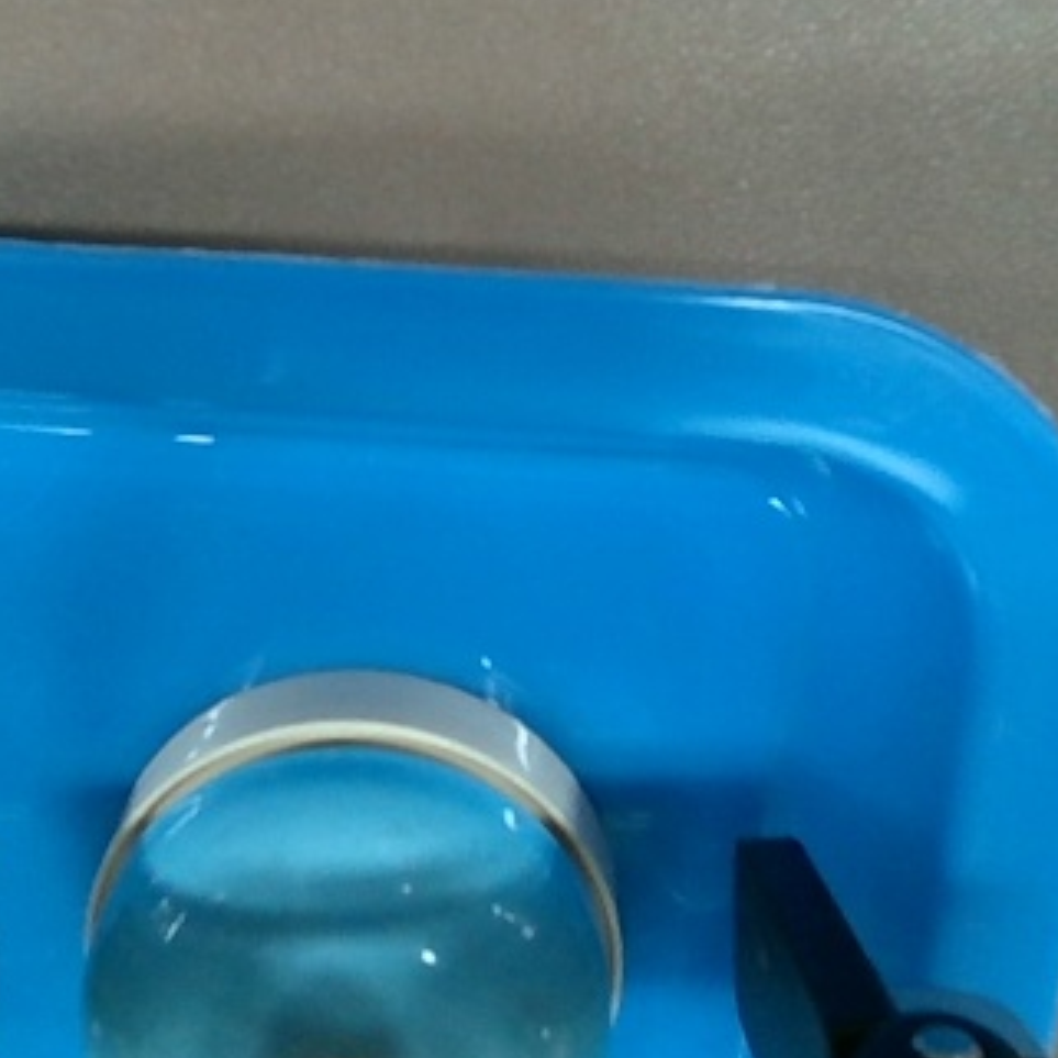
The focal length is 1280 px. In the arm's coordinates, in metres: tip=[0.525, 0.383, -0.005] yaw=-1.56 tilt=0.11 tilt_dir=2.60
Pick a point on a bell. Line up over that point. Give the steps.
Bell: pixel (357, 921)
Going straight down, the gripper lands at: (358, 864)
Gap right in the picture ≈ 0.004 m
Gap up in the picture ≈ 0.015 m, after correcting for the viewing angle (in raw pixels, the point is below the landing spot)
Picture right, in the arm's axes = (cos(yaw), sin(yaw)) = (cos(-1.56), sin(-1.56)) = (0.011, -1.000)
Picture up, in the arm's axes = (-sin(yaw), cos(yaw)) = (1.000, 0.011)
Move = gap right * picture right + gap up * picture up = 0.004 * (0.011, -1.000) + 0.015 * (1.000, 0.011) = (0.015, -0.004) m
Target = tip + move = (0.525, 0.383) + (0.015, -0.004) = (0.540, 0.379) m
Distance to move = sqrt(0.015^2 + (-0.004)^2) = 0.016 m
Lined up to begin with (within 0.02 m)? 0.016 < 0.02, so yes
